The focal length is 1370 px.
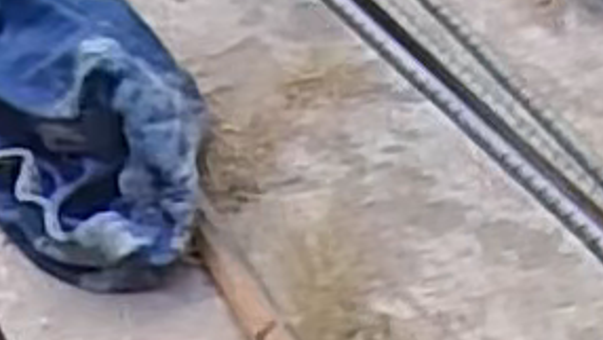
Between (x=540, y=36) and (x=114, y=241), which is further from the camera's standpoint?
(x=540, y=36)

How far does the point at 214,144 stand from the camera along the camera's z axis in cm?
93.0

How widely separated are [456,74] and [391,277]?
5.93 inches

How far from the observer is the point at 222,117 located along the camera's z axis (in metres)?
0.964

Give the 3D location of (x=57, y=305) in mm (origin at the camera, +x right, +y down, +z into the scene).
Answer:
(-143, 80, 832)

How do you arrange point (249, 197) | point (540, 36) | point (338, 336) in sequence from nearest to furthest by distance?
point (338, 336)
point (249, 197)
point (540, 36)

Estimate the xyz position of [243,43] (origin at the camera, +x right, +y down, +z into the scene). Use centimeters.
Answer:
(-4.2, -9.3, 101.8)

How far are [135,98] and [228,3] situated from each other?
247 mm

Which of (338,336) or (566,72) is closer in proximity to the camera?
(338,336)

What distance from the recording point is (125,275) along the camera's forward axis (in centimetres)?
83.1

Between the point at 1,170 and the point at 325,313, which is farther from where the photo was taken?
the point at 1,170

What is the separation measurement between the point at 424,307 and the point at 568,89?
22.9cm

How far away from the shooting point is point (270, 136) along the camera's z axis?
36.95 inches

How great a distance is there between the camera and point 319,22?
1.024m

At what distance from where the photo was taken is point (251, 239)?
0.853 m

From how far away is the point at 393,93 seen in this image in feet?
3.148

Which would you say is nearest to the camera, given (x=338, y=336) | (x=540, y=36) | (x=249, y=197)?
(x=338, y=336)

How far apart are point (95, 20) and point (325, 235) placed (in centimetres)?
22.0

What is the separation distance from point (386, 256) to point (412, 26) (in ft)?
0.500

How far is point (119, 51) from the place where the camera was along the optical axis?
0.886 meters

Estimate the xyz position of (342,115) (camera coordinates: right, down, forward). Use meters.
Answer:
(0.028, -0.038, 0.946)

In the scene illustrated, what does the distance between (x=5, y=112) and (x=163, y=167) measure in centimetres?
12.8

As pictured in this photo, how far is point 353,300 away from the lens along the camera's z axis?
0.814 meters
